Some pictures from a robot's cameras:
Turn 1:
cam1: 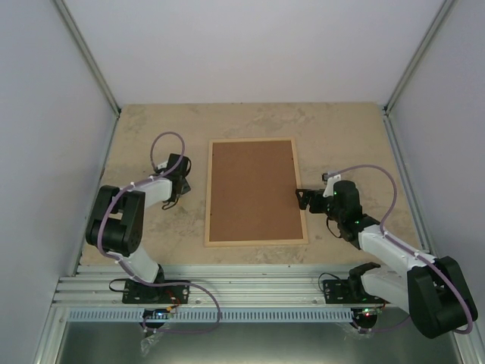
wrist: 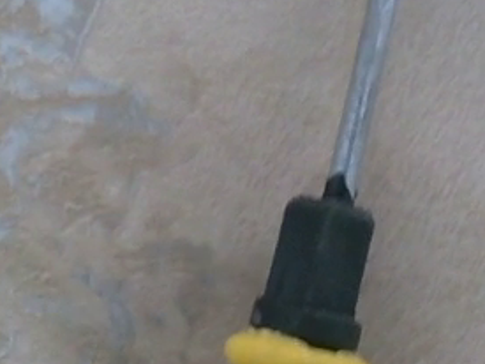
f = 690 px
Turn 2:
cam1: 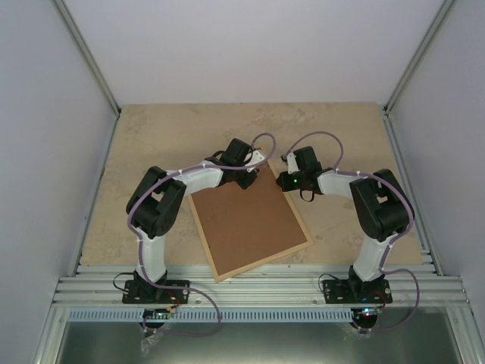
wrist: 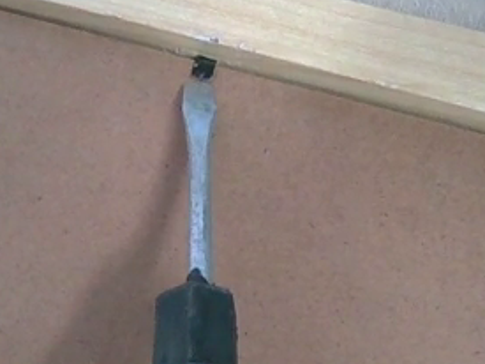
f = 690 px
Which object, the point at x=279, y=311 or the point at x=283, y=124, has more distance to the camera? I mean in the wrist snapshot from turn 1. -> The point at x=283, y=124.
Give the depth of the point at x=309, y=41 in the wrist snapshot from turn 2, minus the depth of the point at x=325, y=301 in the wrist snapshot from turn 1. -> 5.1 cm.
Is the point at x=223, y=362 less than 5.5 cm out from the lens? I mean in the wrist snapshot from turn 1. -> Nope.
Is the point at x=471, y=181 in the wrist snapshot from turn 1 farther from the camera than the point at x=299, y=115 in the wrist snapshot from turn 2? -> Nope.
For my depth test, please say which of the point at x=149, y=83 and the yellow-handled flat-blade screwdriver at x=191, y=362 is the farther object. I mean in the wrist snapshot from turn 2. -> The point at x=149, y=83.
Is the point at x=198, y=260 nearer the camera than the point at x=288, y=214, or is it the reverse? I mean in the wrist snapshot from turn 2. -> The point at x=198, y=260.
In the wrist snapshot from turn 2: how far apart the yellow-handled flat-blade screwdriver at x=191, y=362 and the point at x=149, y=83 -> 6.7 cm.
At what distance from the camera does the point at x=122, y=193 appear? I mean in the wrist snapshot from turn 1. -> 10.3 cm.
